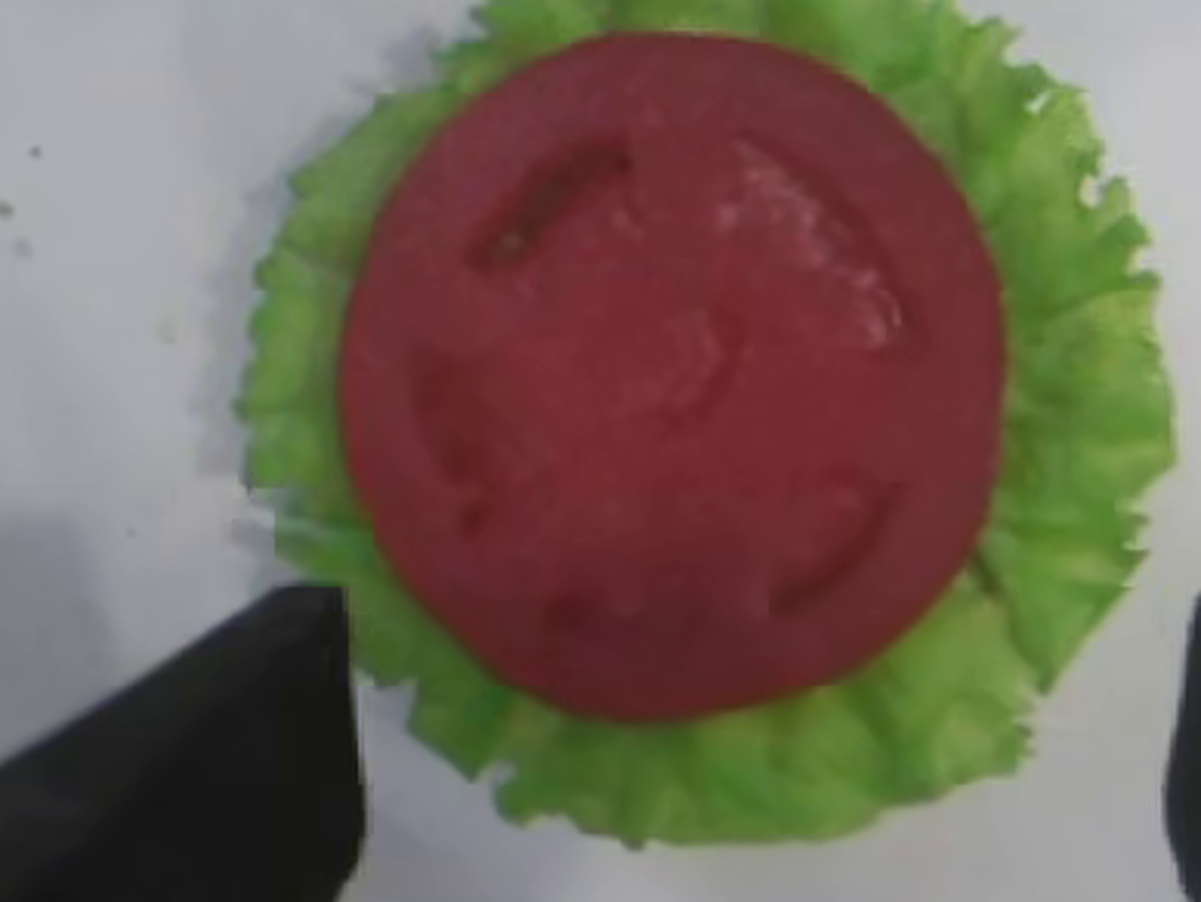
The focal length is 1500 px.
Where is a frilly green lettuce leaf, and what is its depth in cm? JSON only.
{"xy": [930, 718], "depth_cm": 19.1}
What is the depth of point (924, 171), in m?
0.181
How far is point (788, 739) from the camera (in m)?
0.190
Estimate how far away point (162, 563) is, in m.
0.204
